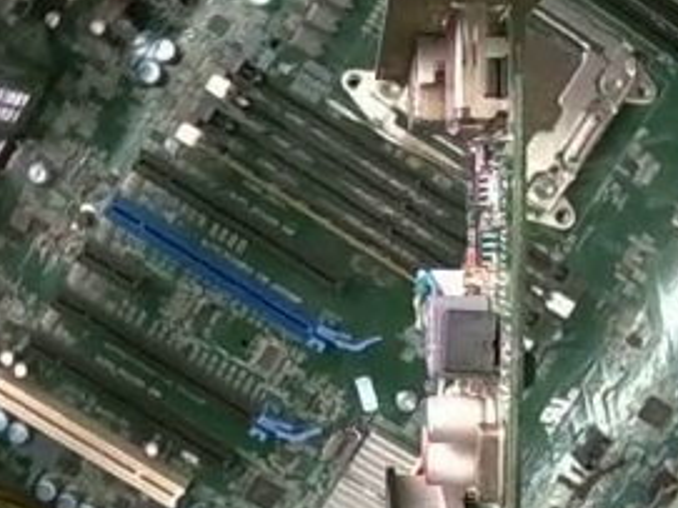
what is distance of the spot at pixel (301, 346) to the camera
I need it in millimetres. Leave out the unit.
381
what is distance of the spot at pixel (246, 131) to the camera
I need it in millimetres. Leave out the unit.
370
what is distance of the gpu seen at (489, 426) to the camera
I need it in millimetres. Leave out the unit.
133
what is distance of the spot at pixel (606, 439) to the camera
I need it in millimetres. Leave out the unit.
381
